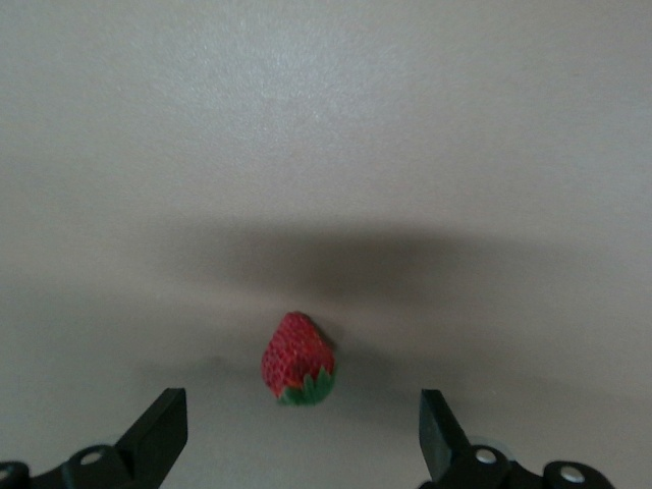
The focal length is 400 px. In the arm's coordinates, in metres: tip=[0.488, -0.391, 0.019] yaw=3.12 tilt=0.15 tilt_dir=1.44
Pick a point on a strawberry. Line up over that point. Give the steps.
Strawberry: at (297, 366)
Where the gripper would land: (304, 398)
Gap right in the picture ≈ -0.002 m
Gap up in the picture ≈ 0.015 m
Picture right, in the arm's axes = (cos(yaw), sin(yaw)) = (cos(3.12), sin(3.12)) = (-1.000, 0.022)
Picture up, in the arm's axes = (-sin(yaw), cos(yaw)) = (-0.022, -1.000)
Move = gap right × picture right + gap up × picture up = -0.002 × (-1.000, 0.022) + 0.015 × (-0.022, -1.000) = (0.002, -0.015) m
New position = tip + move = (0.488, -0.391) + (0.002, -0.015) = (0.490, -0.406) m
Length of the move = √(0.002² + (-0.015)²) = 0.015 m
Lined up before moving (within 0.02 m)? 0.015 < 0.02, so yes
